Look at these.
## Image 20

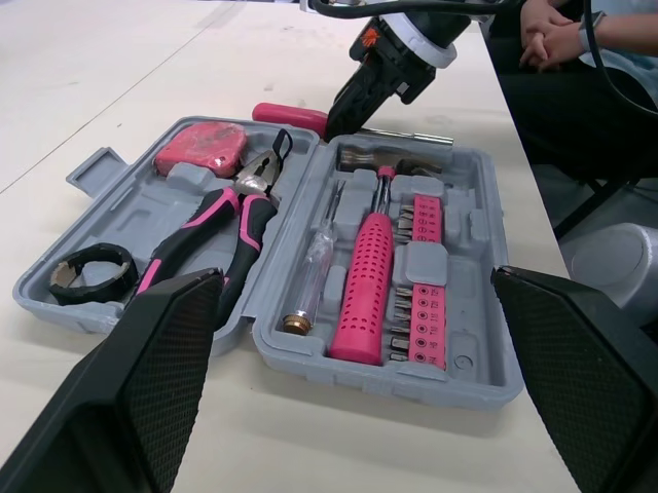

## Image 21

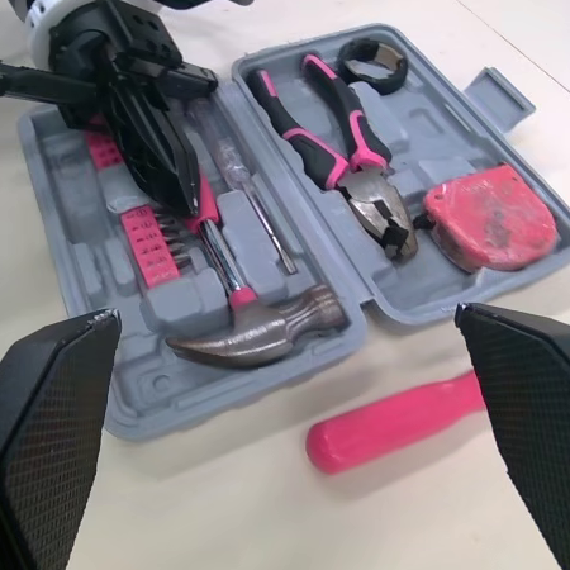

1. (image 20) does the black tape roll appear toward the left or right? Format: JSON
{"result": "left"}
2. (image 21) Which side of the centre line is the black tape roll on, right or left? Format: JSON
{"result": "right"}
